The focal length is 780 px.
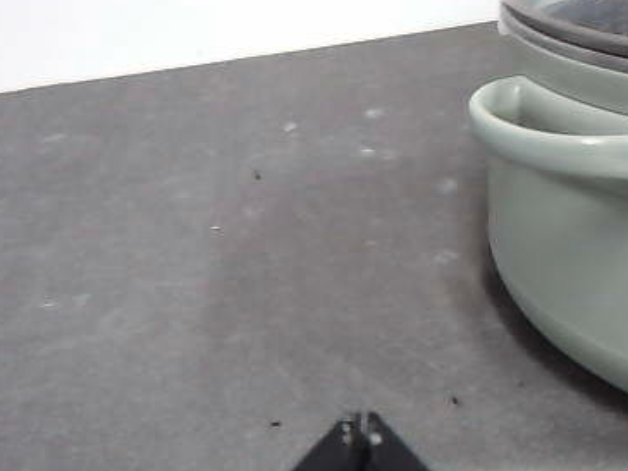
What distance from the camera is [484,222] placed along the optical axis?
43.2 cm

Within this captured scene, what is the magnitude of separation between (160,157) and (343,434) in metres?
0.48

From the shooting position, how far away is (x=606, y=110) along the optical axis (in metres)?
0.24

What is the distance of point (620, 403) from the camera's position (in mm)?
296

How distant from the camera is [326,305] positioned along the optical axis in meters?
0.38

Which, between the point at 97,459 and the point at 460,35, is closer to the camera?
the point at 97,459

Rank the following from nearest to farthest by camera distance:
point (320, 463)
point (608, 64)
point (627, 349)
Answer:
point (320, 463)
point (608, 64)
point (627, 349)

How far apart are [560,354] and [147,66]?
0.56m

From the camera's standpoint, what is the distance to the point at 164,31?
0.76 meters

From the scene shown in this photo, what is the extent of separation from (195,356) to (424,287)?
116 millimetres

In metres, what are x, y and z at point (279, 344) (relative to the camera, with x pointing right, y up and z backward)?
(-0.016, -0.051, -0.360)

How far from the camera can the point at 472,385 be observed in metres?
0.32

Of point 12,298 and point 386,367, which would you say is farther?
point 12,298

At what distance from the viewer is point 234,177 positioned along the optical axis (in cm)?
52.6

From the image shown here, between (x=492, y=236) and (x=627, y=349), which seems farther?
(x=492, y=236)

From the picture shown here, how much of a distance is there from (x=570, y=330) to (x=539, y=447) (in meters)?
0.04

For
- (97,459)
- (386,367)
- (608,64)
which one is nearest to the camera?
(608,64)

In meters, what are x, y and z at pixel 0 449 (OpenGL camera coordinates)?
(-0.127, -0.088, -0.323)

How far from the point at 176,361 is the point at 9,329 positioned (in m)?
0.10

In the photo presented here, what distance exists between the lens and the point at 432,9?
2.560 ft

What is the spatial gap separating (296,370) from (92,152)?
0.33 m

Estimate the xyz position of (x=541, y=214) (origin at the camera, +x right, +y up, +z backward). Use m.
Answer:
(0.081, 0.008, -0.277)

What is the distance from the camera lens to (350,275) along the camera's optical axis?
0.40 meters
